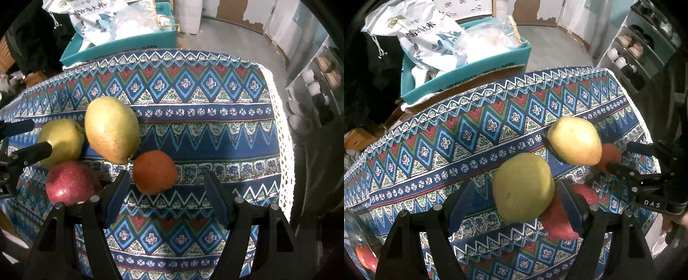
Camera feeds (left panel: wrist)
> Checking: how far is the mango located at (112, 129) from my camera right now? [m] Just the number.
0.115
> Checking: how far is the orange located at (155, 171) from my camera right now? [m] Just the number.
0.118
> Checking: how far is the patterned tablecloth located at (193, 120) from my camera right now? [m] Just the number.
0.167
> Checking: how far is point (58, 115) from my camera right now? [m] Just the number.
0.182
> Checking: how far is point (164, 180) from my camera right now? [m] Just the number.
0.118
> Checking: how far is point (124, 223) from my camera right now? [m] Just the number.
0.138
